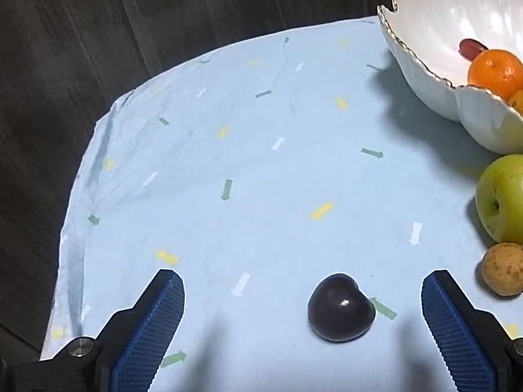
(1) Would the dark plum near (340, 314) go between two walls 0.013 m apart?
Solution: No
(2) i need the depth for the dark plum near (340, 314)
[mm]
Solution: Looks like 141 mm.
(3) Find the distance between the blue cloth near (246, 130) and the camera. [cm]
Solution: Its depth is about 27.5 cm.
